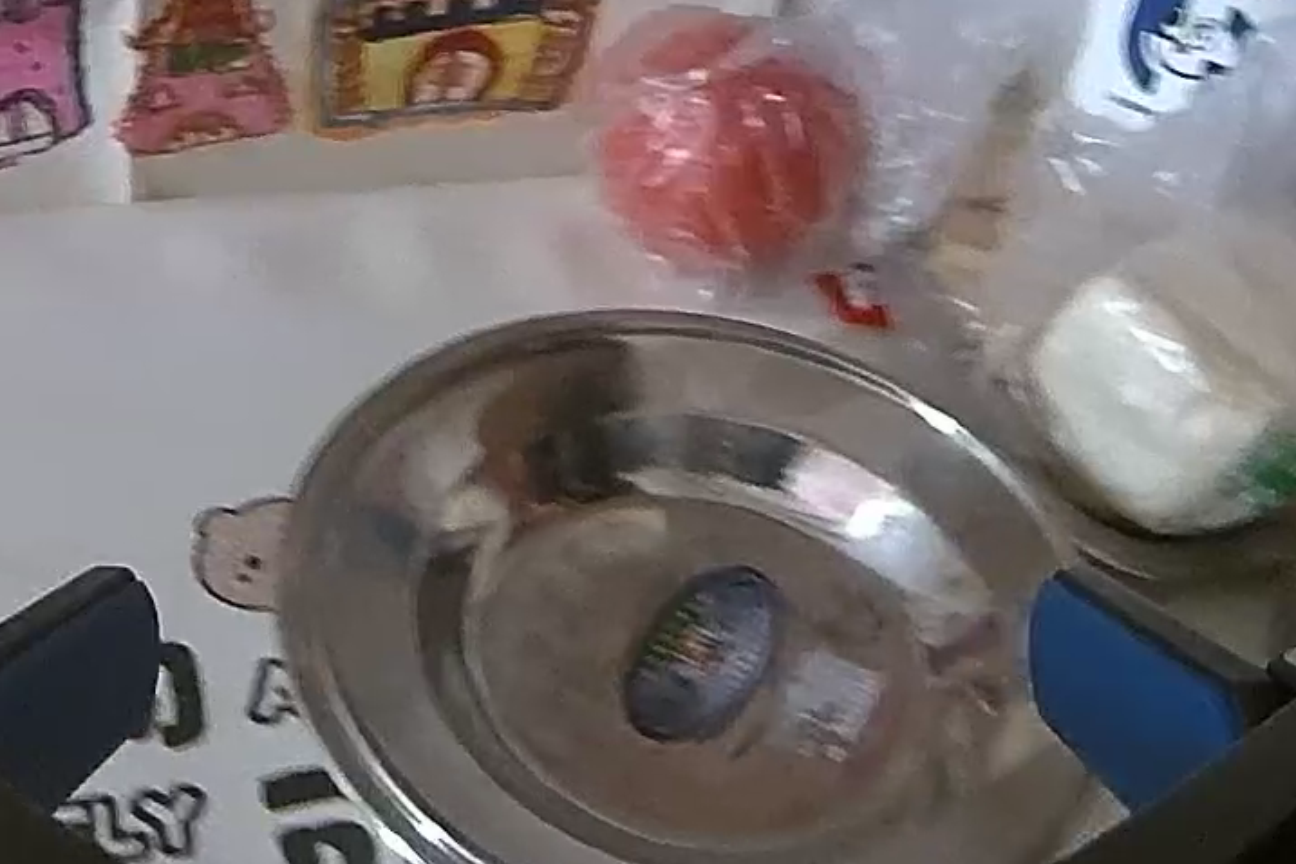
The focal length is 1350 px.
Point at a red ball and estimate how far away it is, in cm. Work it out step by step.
Location: (734, 156)
Opposite edges: (600, 127), (859, 167)
Apparent size = sqrt((859 - 600)^2 + (167 - 127)^2) = 262 px
True size ≈ 7.2 cm
Distance = focal length * true size / apparent size = 1350 * 7.2 / 262 = 37.1 cm
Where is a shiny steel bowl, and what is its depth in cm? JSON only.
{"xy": [653, 620], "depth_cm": 28.0}
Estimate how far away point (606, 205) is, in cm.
41.5
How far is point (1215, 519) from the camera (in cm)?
29.8
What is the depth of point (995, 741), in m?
0.248
